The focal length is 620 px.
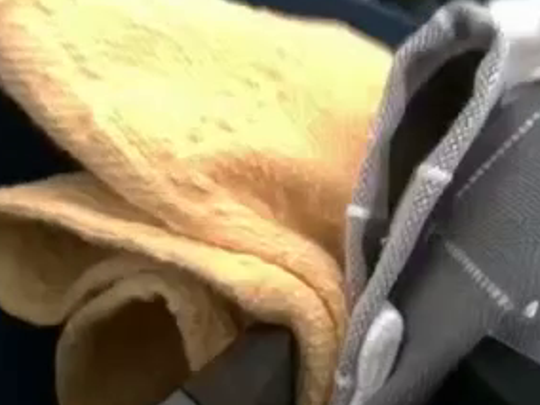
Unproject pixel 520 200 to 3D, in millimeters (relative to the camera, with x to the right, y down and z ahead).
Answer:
(35, 0, 86)

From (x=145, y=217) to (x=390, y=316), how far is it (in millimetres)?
49

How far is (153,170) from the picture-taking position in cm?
11.0

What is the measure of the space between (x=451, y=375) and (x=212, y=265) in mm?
41

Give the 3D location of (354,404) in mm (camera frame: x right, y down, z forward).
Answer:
(12, 29, 86)

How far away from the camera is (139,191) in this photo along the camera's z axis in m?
0.108

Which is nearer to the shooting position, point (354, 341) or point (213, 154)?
point (354, 341)

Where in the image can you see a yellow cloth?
(181, 132)

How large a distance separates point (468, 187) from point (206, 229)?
1.71 inches

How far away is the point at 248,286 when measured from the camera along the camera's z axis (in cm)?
9.6

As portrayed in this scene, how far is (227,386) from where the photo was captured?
0.073m

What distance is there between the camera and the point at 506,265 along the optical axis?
8.5cm

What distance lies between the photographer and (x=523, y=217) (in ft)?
0.282

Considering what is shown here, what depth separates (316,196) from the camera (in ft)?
0.377

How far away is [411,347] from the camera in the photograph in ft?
0.284
